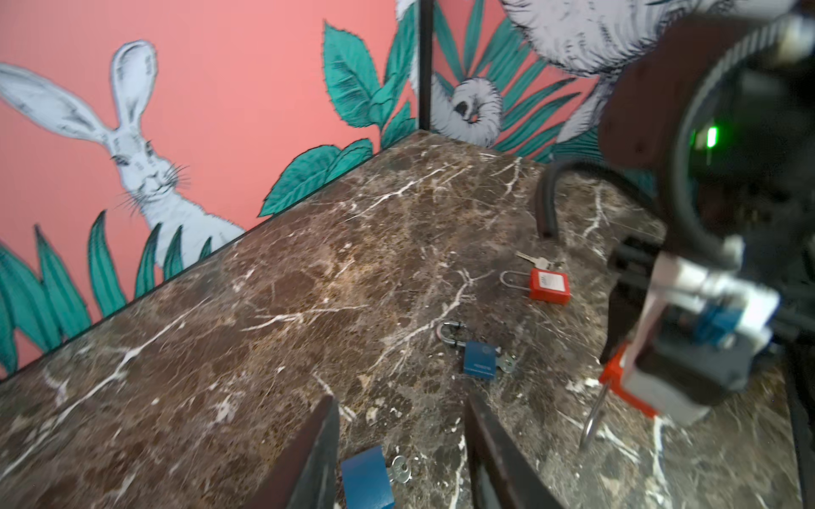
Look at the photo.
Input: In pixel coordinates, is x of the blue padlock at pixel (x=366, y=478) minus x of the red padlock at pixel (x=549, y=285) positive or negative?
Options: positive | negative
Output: negative
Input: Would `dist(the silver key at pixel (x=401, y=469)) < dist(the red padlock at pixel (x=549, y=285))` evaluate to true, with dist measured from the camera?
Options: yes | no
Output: yes
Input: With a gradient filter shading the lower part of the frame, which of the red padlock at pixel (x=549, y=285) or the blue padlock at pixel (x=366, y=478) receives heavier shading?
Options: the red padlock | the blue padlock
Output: the blue padlock
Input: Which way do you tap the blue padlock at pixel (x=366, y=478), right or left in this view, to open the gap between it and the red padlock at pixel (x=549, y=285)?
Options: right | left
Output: left
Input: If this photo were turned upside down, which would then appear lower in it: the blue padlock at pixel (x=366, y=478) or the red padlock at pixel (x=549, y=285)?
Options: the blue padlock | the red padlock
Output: the red padlock
